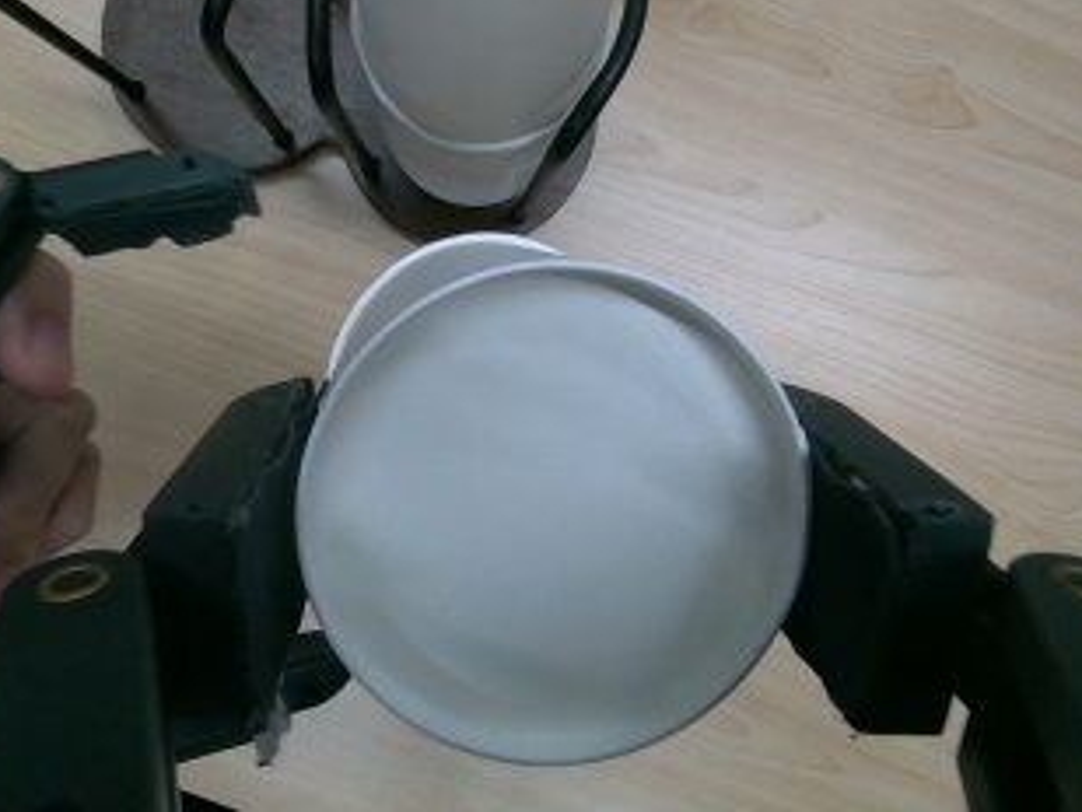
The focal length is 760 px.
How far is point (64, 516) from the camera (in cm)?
19.8
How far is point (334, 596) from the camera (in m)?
0.078
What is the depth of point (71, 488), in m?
0.199
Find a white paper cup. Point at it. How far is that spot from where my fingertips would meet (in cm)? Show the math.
Where the fingertips would meet: pixel (527, 436), depth ~ 11.2 cm
White paper cup: pixel (555, 474), depth ~ 7.8 cm
Forward = object depth - fingertip depth = 7.8 - 11.2 = -3.4 cm
Right of the fingertips ~ 0.0 cm
Down from the fingertips ~ 0.2 cm
Distance = sqrt(forward**2 + right**2 + down**2) = sqrt((-3.4)**2 + 0.0**2 + 0.2**2) = 3.4 cm
